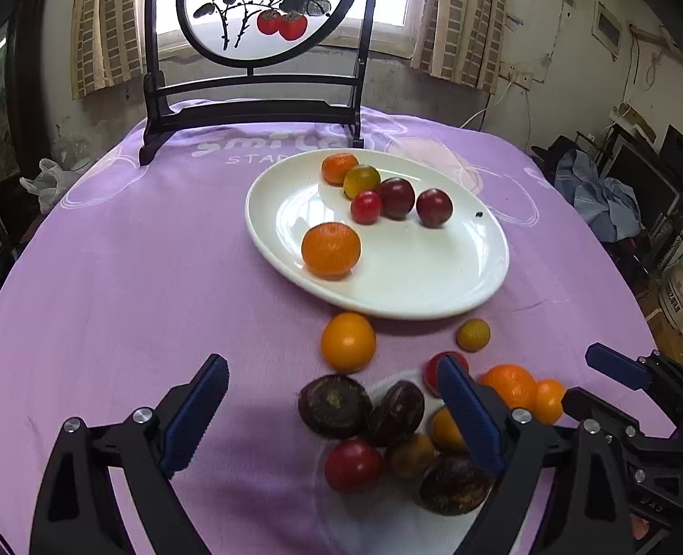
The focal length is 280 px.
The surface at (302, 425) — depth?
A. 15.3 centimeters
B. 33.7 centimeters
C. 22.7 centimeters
A. 15.3 centimeters
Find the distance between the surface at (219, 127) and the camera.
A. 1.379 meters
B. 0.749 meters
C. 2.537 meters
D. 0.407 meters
D. 0.407 meters
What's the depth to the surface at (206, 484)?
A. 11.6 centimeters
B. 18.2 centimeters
A. 11.6 centimeters
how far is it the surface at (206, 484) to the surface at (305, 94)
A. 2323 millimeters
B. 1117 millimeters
B. 1117 millimeters
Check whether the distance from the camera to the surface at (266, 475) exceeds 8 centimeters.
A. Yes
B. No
A. Yes
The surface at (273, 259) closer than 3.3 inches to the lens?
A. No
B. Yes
A. No
